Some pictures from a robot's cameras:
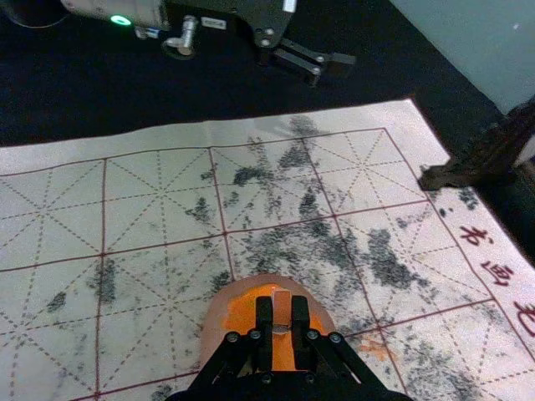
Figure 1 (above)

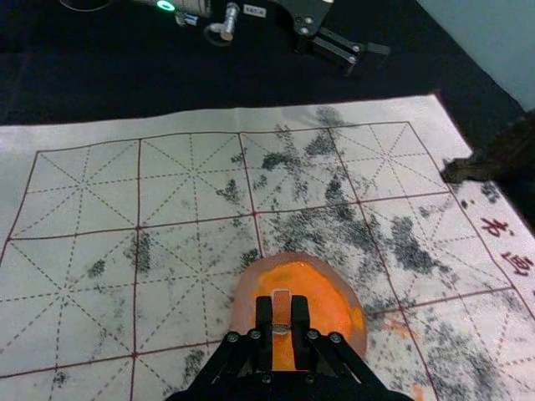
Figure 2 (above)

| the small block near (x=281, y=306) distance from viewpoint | 6.3 inches |
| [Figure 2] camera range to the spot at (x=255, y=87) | 15.1 inches |
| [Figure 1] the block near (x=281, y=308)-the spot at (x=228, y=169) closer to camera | the block near (x=281, y=308) |
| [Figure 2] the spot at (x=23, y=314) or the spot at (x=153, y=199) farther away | the spot at (x=153, y=199) |
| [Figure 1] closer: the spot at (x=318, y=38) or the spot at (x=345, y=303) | the spot at (x=345, y=303) |
